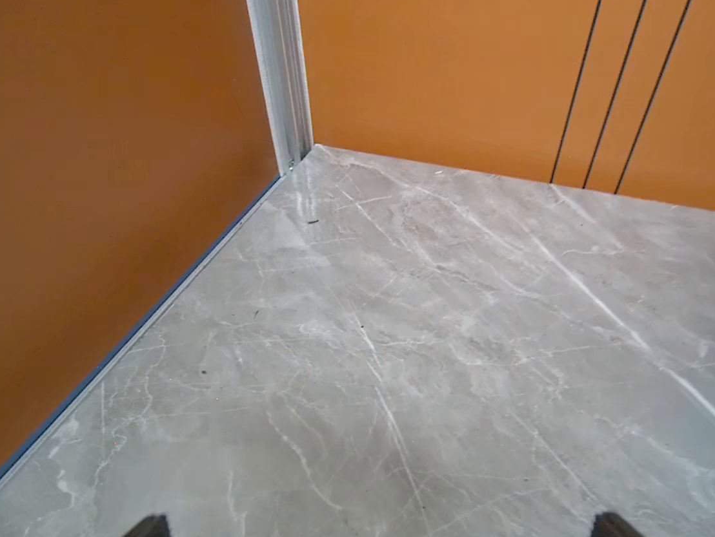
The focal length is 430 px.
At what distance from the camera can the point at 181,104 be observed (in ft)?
1.402

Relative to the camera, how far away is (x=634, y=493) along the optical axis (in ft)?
0.822

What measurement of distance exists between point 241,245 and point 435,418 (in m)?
0.260

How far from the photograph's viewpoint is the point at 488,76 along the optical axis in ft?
1.588

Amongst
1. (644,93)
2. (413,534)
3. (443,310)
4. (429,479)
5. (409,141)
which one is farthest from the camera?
(409,141)

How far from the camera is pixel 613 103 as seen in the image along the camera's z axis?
449 mm

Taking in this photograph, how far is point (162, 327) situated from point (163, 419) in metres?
0.087

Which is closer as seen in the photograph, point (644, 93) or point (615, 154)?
point (644, 93)

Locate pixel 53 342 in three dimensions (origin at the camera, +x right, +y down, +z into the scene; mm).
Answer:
(-220, 51, 329)

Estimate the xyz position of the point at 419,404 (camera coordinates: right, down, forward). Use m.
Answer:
(0.045, 0.092, 0.306)

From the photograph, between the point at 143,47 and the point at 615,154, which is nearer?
the point at 143,47

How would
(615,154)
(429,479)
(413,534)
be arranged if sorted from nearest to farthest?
(413,534), (429,479), (615,154)

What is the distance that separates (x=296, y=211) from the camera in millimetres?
490

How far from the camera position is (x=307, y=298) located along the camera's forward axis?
0.391 m

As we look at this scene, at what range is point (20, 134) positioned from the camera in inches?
12.00

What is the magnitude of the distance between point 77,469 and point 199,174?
273 millimetres

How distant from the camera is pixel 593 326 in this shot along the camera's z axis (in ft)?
1.135

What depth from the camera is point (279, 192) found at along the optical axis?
20.40 inches

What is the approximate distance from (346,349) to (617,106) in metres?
0.373

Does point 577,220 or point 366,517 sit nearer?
point 366,517

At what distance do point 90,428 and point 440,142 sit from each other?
1.486 feet

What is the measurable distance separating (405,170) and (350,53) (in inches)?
5.62

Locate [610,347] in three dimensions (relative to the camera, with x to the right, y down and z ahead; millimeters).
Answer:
(201, 59, 329)
